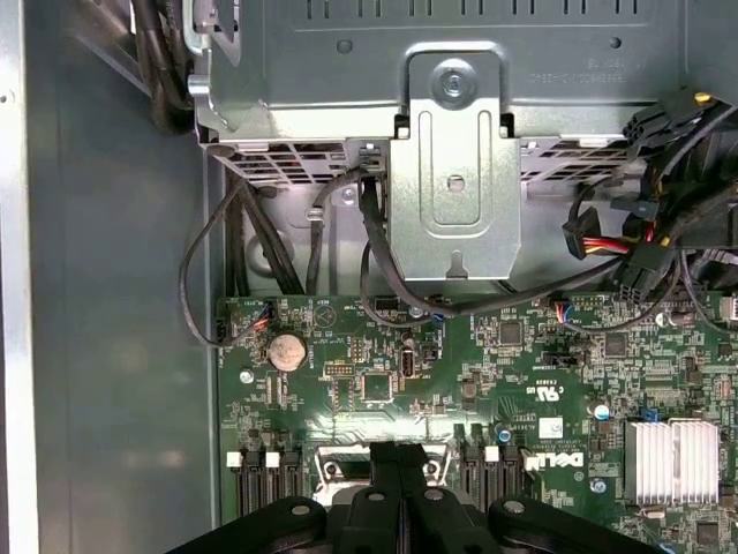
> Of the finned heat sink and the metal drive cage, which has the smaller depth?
The metal drive cage.
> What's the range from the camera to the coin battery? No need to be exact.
25 centimetres.
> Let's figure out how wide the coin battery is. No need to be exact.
2 centimetres.
